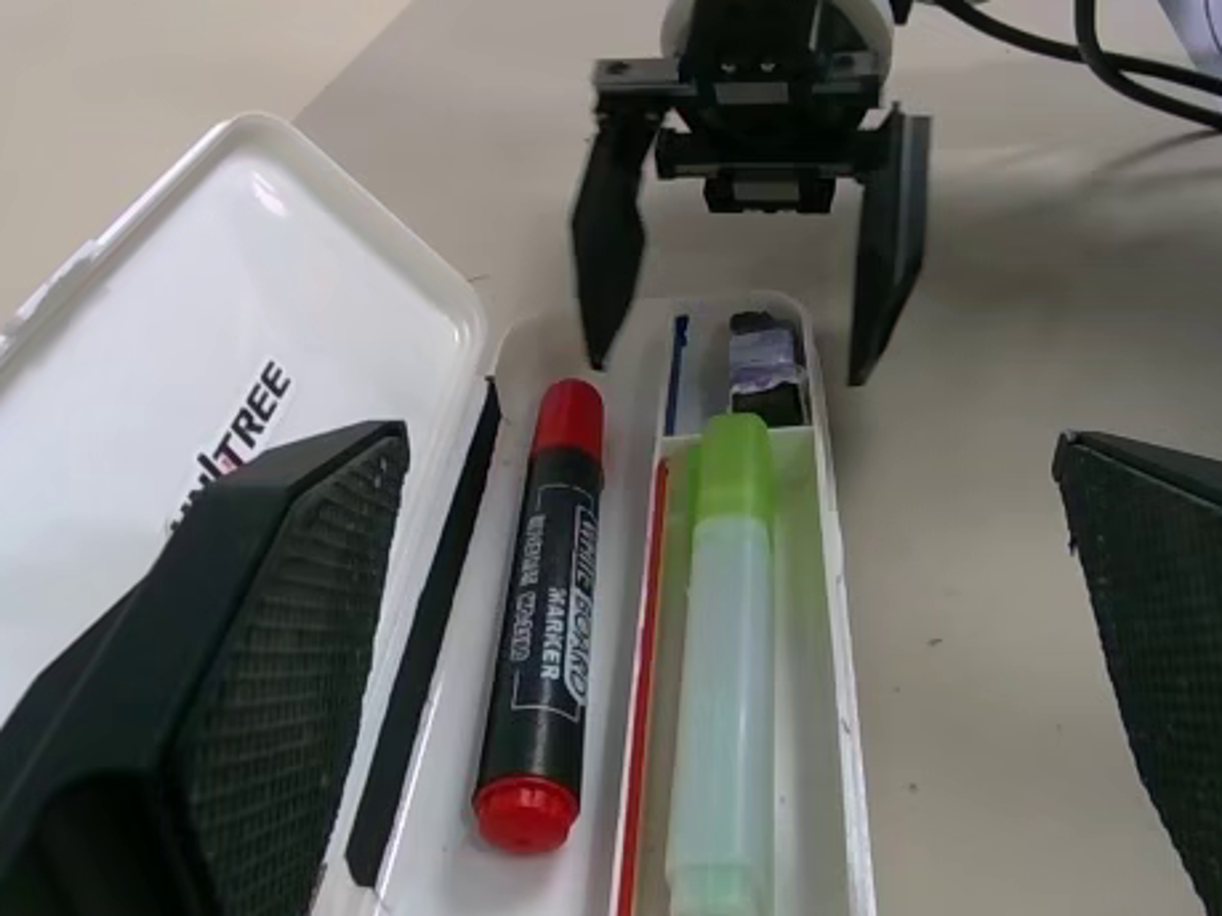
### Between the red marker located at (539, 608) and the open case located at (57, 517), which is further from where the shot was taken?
the red marker

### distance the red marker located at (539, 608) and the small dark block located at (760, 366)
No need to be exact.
approx. 9 centimeters

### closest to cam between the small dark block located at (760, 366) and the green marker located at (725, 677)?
the green marker

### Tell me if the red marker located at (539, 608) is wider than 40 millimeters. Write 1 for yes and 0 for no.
0

